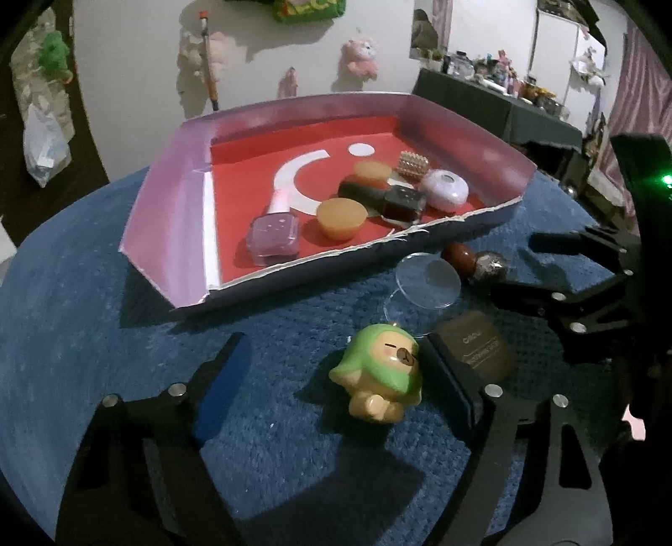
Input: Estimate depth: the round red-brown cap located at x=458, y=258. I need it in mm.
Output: Approximately 159 mm.
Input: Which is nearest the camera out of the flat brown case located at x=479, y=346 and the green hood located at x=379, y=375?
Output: The green hood.
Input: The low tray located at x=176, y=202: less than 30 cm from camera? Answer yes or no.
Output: Yes.
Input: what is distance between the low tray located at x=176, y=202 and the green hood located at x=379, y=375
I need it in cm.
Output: Approximately 21.0 cm.
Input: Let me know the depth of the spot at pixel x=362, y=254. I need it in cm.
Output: Approximately 14.8 cm.
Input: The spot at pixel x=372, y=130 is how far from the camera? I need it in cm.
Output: Approximately 31.6 cm.
